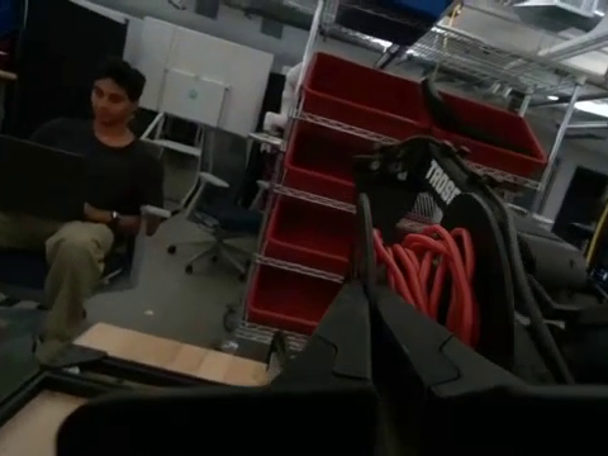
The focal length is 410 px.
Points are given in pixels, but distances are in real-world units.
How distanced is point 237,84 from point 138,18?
4.095 feet

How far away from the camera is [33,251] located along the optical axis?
151.8cm

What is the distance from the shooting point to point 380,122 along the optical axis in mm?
1743

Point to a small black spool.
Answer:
(435, 274)

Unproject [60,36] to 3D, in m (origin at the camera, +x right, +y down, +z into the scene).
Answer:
(-2.013, -1.592, 3.541)

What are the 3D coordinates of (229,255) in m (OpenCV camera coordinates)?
(-0.557, 0.209, 3.183)

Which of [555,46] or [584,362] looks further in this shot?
[555,46]

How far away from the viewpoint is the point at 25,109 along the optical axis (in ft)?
11.057

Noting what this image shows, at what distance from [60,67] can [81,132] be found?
2250 millimetres

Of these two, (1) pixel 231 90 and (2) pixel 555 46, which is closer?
(2) pixel 555 46

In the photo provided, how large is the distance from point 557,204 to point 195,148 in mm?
4305

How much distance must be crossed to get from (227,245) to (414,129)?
6.438ft

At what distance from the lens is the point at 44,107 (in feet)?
11.186

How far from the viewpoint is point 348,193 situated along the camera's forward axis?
70.38 inches

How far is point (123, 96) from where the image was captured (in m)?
1.712

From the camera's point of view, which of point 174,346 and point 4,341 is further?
point 4,341

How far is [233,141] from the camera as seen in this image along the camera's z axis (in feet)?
11.459

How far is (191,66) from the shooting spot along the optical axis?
4.527 meters
